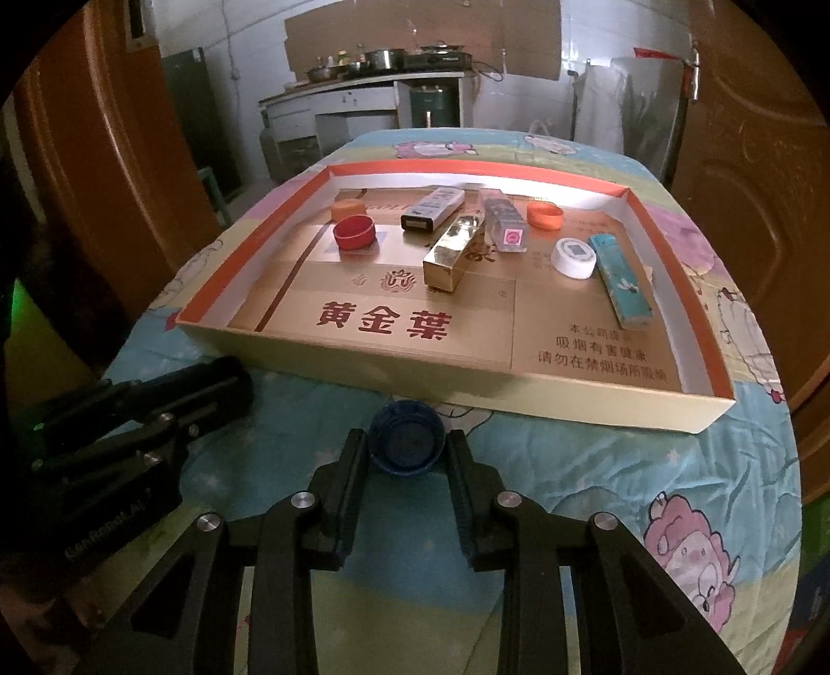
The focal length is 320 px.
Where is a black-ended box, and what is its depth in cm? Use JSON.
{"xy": [433, 207], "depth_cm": 21.9}
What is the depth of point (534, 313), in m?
0.17
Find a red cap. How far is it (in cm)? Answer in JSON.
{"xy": [354, 233], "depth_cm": 21.5}
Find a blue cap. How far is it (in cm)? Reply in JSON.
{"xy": [406, 445], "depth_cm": 11.6}
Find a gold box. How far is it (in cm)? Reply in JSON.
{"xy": [453, 252], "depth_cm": 17.4}
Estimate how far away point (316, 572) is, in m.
0.10
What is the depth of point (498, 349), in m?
0.16
